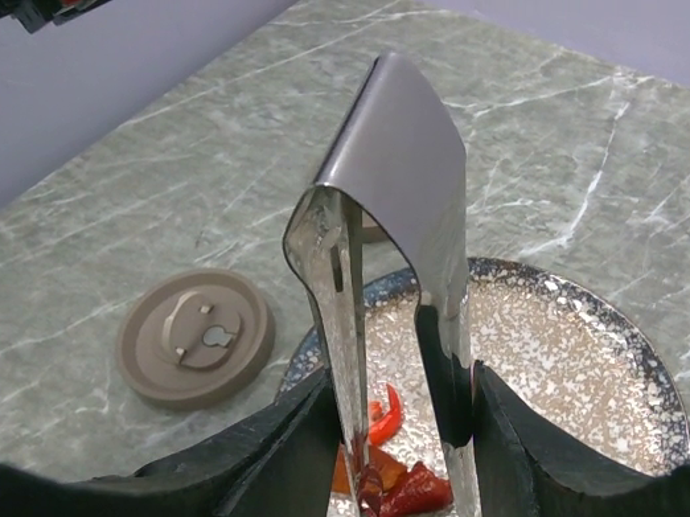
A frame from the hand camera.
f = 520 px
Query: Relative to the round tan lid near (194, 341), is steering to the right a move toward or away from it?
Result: away from
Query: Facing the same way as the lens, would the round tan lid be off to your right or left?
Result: left
